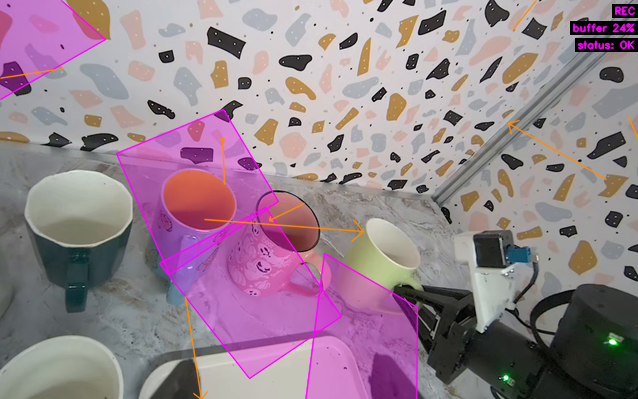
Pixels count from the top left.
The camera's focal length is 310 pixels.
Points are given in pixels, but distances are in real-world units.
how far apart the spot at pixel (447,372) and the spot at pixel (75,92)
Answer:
roughly 0.541 m
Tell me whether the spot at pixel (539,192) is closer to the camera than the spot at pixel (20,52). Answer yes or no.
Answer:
No.
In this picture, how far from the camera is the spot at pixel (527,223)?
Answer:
0.766 m, roughly.
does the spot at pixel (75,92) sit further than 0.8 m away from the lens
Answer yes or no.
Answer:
No.
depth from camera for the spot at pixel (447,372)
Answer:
The camera is 0.330 m from the spot at pixel (447,372).
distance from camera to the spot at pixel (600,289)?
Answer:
About 0.289 m.
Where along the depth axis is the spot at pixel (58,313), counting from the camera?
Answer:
Around 0.301 m.
